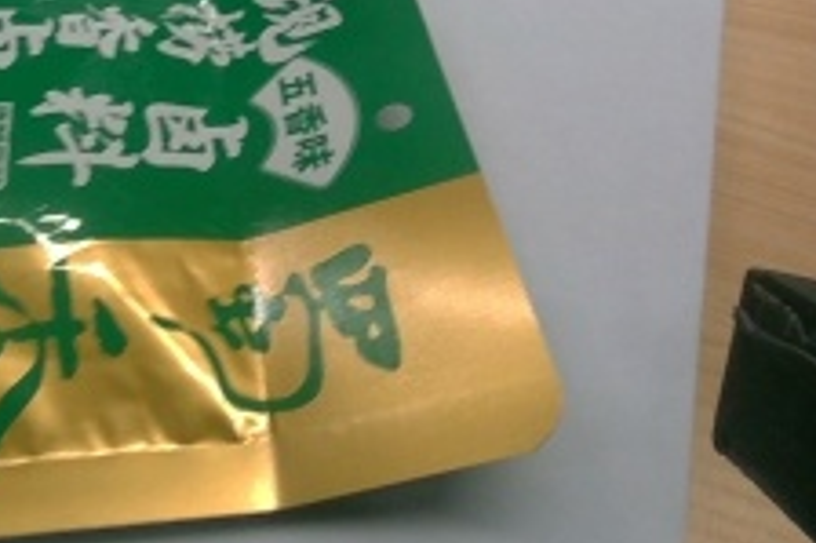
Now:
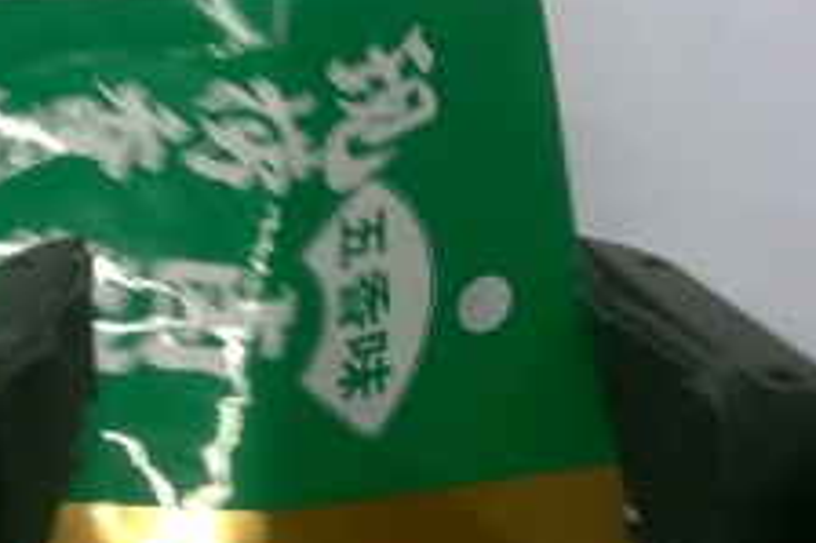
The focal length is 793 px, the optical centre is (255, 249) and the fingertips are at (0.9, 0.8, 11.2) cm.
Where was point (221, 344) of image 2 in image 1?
[198, 150]
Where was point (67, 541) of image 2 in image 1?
[107, 266]
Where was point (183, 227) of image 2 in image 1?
[161, 85]
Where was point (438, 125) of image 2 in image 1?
[344, 28]
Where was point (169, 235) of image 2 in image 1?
[152, 90]
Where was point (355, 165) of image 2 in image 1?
[283, 49]
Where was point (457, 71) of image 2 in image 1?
out of view
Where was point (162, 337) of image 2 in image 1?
[154, 147]
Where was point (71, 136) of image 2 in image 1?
[72, 36]
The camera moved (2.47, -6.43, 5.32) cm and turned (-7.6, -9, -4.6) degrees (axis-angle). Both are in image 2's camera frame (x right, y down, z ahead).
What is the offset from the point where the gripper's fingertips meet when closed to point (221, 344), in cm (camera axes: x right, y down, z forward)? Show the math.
In image 1: (198, 150)
Lens distortion: small
With the camera's turn undone = (198, 150) rotated by (7.6, 9, 4.6) degrees = (336, 41)
Disparity in y = 41 - 344 = -303 px
Pixels from centre = 41 - 249 = -208 px
Depth = (focal length * move down - pixels from centre * move ahead) / disparity = (793 * (-6.43) - (-208) * 5.32) / (-303) = (-5098.99 - (-1106.56)) / (-303) = -3992.43 / (-303) = 13.2 cm
Right of the camera = (x - centre x) * depth / focal length = (221 - 255) * 13.2 / 793 = -0.6 cm
Down from the camera = (y - centre y) * depth / focal length = (344 - 249) * 13.2 / 793 = 1.6 cm
From the fingertips = (right, down, depth) - fingertips = (-0.6, 1.6, 13.2) - (0.9, 0.8, 11.2) = (-1.5, 0.8, 2.0) cm
Between the fingers? no
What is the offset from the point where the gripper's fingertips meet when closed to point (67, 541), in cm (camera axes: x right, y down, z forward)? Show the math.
In image 1: (107, 266)
Lens distortion: small
With the camera's turn undone = (107, 266) rotated by (7.6, 9, 4.6) degrees = (236, 154)
Disparity in y = 154 - 541 = -387 px
Pixels from centre = 154 - 249 = -95 px
Depth = (focal length * move down - pixels from centre * move ahead) / disparity = (793 * (-6.43) - (-95) * 5.32) / (-387) = (-5098.99 - (-505.4)) / (-387) = -4593.59 / (-387) = 11.9 cm
Right of the camera = (x - centre x) * depth / focal length = (67 - 255) * 11.9 / 793 = -2.8 cm
Down from the camera = (y - centre y) * depth / focal length = (541 - 249) * 11.9 / 793 = 4.4 cm
From the fingertips = (right, down, depth) - fingertips = (-2.8, 4.4, 11.9) - (0.9, 0.8, 11.2) = (-3.7, 3.6, 0.7) cm
Between the fingers? no
